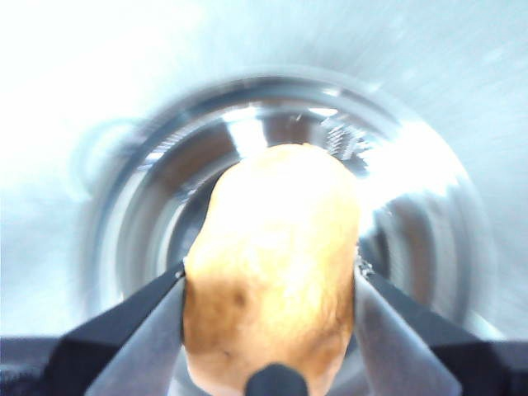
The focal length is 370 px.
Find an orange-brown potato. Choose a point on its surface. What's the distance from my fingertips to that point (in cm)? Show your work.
Where the fingertips would meet: at (270, 268), depth ≈ 13.4 cm
Orange-brown potato: at (270, 259), depth ≈ 10.8 cm
Ahead = object depth - fingertip depth = 10.8 - 13.4 = -2.6 cm
Right of the fingertips ≈ 0.0 cm
Down from the fingertips ≈ -0.8 cm
Total distance = √(ahead² + right² + down²) = √((-2.6)² + 0.0² + (-0.8)²) = 2.7 cm
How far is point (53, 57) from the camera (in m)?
0.393
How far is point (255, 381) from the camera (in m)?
0.080
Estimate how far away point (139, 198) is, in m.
0.251
